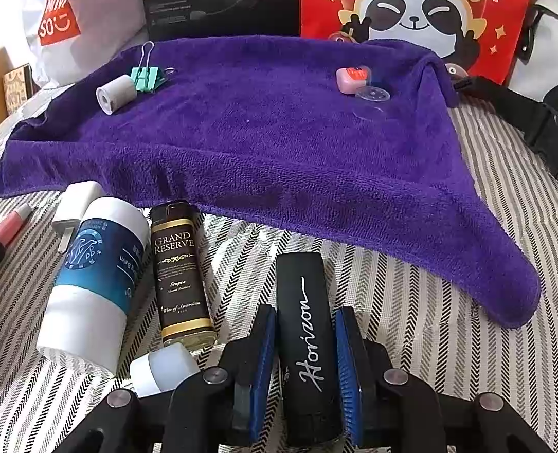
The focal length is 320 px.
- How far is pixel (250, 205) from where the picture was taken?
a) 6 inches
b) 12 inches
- a
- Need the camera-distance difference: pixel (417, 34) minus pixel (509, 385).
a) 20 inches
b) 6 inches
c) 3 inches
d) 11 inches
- b
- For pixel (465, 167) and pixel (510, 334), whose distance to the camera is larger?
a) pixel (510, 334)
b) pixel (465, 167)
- b
